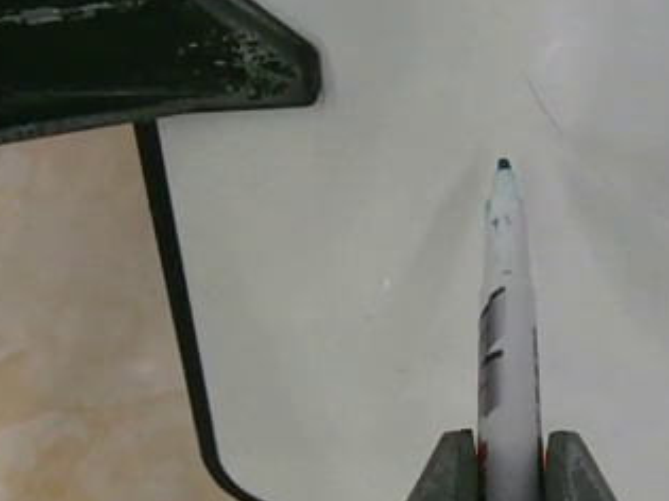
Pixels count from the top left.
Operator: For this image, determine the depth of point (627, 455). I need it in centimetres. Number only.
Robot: 24.6
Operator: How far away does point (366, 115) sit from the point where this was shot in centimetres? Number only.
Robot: 20.8
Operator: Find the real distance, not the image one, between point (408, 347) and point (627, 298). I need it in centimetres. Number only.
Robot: 6.1
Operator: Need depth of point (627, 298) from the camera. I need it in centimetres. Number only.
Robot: 21.4
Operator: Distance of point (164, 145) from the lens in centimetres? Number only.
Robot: 22.9
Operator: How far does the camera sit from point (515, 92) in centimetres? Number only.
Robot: 19.3
